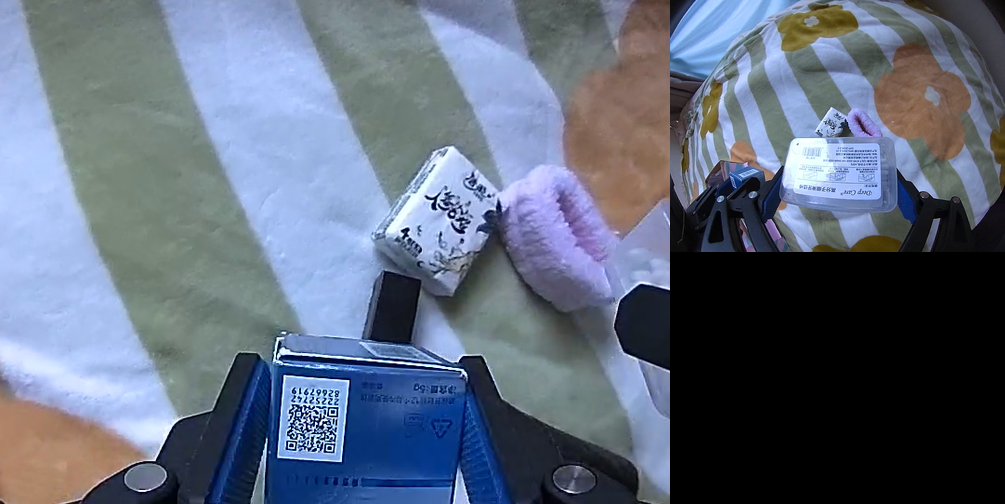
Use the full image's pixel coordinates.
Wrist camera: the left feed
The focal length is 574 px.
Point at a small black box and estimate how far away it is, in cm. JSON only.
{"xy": [393, 307], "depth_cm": 27.0}
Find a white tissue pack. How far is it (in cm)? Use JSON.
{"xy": [440, 232], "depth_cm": 28.2}
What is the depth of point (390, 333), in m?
0.266
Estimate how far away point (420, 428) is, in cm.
10.5
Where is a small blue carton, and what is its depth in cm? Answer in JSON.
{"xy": [362, 448], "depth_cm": 10.5}
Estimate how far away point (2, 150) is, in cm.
23.8
